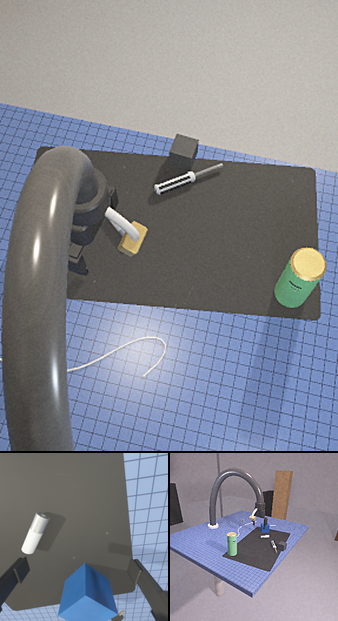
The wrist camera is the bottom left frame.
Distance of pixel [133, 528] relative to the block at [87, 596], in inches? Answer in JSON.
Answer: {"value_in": 4.5}
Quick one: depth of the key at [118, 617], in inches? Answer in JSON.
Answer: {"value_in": 9.4}
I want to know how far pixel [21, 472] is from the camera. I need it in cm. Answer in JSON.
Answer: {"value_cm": 11.5}
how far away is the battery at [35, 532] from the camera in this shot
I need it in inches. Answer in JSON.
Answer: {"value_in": 5.1}
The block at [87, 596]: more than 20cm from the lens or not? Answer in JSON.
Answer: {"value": false}
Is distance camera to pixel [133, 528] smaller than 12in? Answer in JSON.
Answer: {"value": true}
